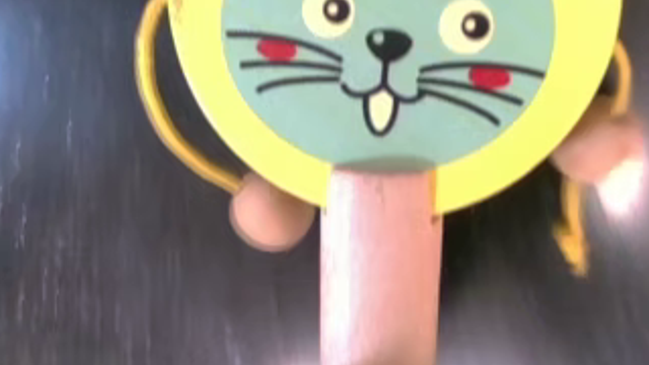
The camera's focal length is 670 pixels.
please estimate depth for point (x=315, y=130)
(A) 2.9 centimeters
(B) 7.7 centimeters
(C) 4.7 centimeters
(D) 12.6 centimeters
B
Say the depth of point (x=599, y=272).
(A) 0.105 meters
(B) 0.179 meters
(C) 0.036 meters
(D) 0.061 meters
A
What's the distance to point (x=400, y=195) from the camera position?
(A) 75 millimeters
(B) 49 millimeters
A
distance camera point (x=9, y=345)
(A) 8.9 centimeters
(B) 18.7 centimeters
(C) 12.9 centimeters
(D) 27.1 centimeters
C
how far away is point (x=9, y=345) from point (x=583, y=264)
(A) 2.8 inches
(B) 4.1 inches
B
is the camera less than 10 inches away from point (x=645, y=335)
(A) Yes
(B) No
A
